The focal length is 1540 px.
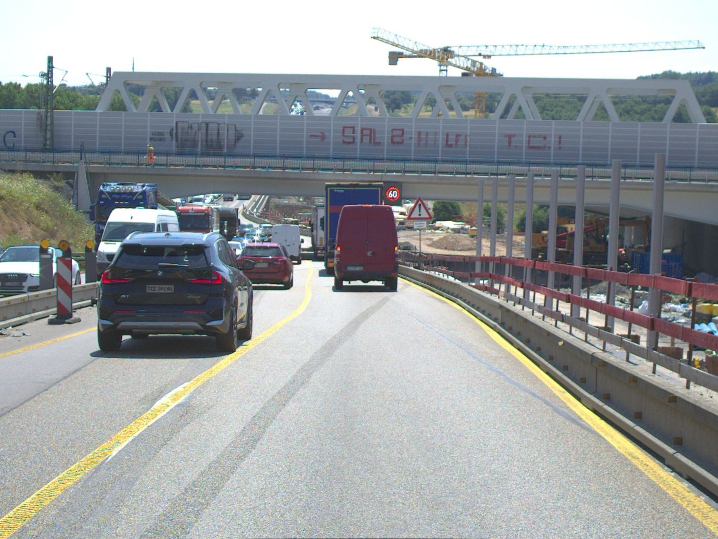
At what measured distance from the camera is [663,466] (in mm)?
10483

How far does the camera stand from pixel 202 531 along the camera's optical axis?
8.06 metres

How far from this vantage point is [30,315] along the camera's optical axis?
26619 millimetres

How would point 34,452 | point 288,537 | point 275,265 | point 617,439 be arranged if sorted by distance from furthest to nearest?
1. point 275,265
2. point 617,439
3. point 34,452
4. point 288,537

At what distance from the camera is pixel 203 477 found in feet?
31.9

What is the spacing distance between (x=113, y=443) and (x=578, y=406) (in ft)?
16.0

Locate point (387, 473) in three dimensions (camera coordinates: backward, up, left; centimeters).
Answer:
(-1001, -132, -19)

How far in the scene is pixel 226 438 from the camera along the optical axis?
1165 centimetres

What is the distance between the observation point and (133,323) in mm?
19263

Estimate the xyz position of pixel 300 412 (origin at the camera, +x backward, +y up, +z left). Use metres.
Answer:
(-13.52, -1.25, 0.51)

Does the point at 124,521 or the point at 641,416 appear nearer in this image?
the point at 124,521

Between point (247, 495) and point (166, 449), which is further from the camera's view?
point (166, 449)

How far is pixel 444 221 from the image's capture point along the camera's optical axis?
6578cm

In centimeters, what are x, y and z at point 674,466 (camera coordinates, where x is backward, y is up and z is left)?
(-1050, -134, -215)

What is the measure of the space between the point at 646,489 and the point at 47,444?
4.42 meters

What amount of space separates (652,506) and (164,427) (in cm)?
471

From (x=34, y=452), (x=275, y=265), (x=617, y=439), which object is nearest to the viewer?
(x=34, y=452)

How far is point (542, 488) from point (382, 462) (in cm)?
146

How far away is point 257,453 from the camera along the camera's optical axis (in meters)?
10.8

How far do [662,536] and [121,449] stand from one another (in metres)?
4.42

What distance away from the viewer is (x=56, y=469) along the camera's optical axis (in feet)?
32.7

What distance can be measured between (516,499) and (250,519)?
67.9 inches

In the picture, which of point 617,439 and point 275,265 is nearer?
point 617,439
